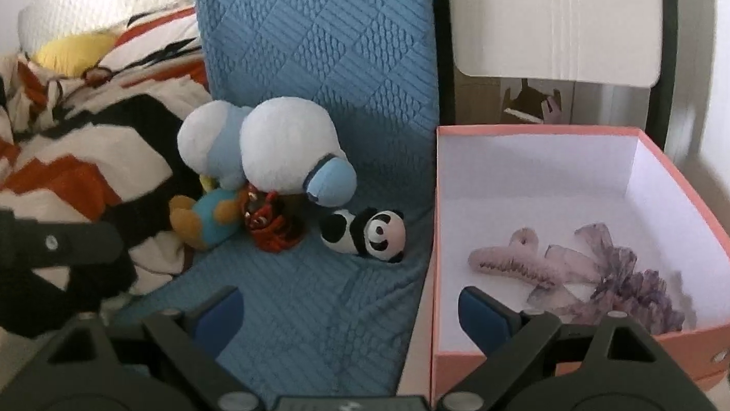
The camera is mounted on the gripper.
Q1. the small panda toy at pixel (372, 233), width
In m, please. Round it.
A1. 0.06 m

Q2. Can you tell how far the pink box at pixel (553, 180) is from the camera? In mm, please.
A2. 485 mm

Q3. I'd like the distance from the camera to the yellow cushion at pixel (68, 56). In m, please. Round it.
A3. 1.12 m

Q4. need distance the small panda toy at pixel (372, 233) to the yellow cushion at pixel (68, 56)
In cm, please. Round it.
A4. 147 cm

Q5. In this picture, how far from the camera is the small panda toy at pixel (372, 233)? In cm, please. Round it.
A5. 44 cm

